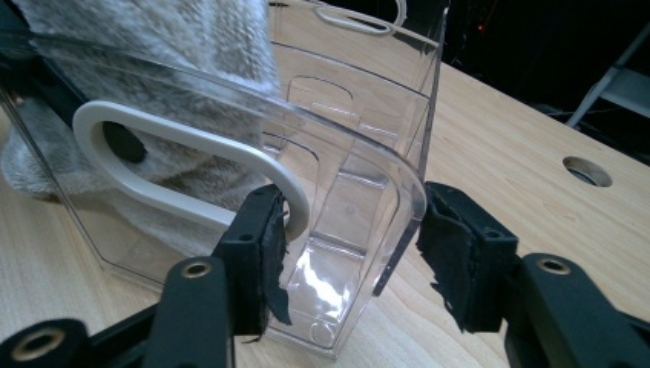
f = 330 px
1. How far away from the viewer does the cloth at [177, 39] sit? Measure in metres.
0.118 metres, roughly.
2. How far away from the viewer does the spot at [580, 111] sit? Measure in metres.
1.661 metres, roughly.
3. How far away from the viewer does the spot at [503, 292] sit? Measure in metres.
0.073 metres, roughly.
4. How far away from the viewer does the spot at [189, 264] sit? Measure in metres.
0.068 metres, roughly.
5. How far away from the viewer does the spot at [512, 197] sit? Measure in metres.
0.309 metres, roughly.
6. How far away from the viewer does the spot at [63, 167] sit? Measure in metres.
0.145 metres, roughly.
